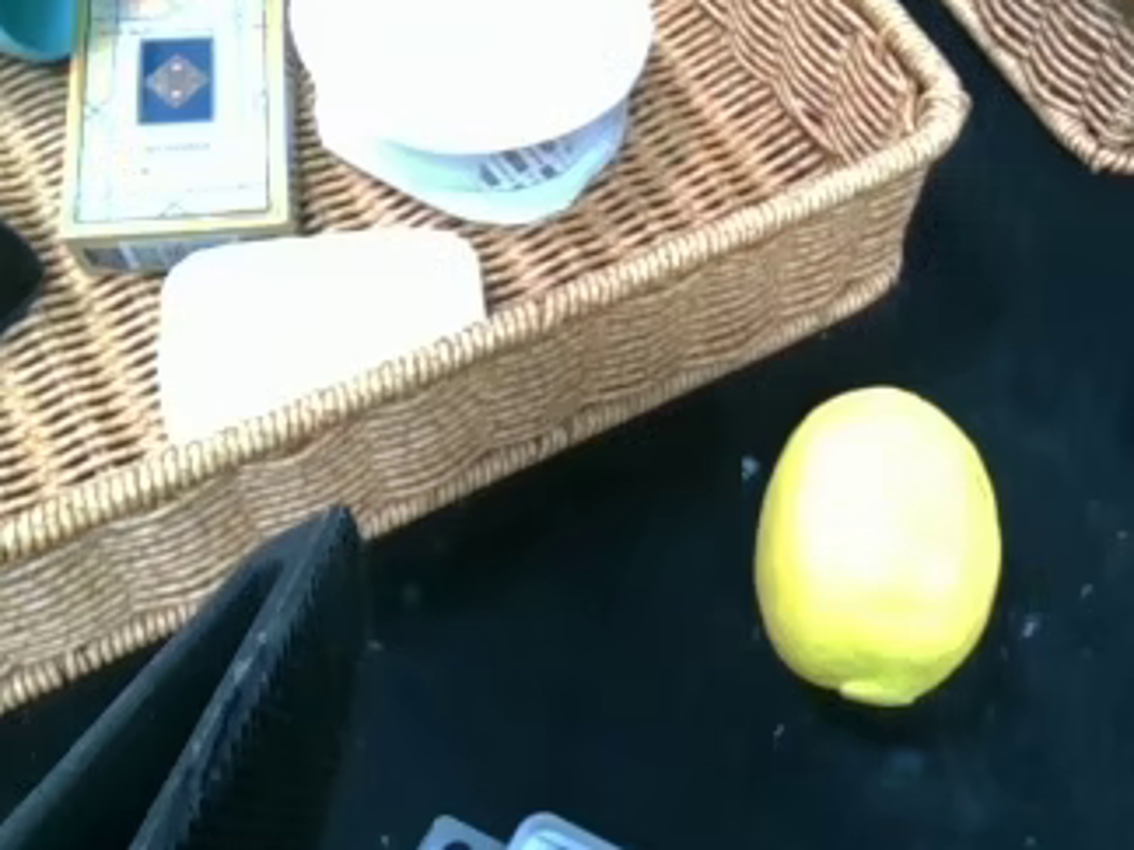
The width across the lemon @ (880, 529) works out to 58 mm.
